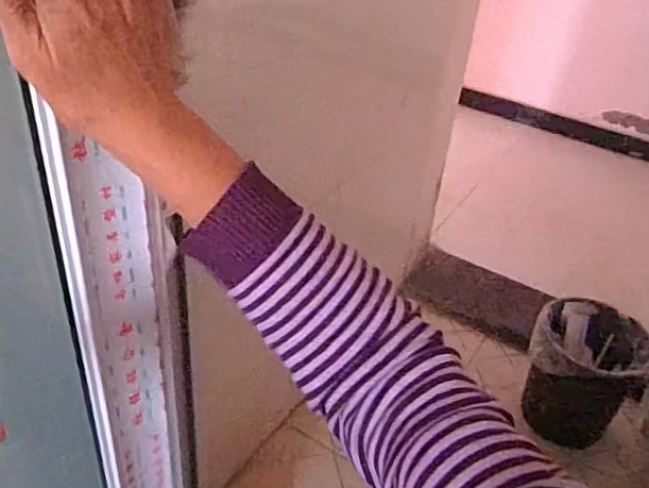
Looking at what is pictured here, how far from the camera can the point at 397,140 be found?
173.8cm

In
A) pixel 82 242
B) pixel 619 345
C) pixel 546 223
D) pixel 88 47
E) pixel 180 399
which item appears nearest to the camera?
pixel 88 47

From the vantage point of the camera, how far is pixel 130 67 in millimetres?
333

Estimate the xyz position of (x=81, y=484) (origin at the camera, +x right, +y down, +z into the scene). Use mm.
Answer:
(-258, 255, 659)

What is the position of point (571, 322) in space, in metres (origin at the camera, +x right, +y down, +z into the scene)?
(0.551, 0.174, 1.322)

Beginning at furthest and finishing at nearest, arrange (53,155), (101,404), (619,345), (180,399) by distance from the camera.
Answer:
1. (619,345)
2. (180,399)
3. (101,404)
4. (53,155)

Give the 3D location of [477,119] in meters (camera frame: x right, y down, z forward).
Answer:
(0.665, -0.540, 2.566)

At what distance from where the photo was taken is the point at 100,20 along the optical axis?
12.61 inches

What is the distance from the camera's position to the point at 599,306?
4.260 feet

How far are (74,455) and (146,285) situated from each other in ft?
0.916

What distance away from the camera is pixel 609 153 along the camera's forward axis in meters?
2.268

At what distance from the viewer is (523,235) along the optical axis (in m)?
2.276

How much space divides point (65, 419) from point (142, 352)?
0.202 m

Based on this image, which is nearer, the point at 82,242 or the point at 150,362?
the point at 82,242

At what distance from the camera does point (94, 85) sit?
0.325 meters

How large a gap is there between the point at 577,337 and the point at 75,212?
3.872 feet

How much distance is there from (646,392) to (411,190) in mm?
790

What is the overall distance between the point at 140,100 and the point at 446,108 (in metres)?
1.335

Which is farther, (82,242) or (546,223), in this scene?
(546,223)

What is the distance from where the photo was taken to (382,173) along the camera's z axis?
1790 mm

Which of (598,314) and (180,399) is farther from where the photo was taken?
(598,314)

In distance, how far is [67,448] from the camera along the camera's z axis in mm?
651

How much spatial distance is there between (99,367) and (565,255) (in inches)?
79.04
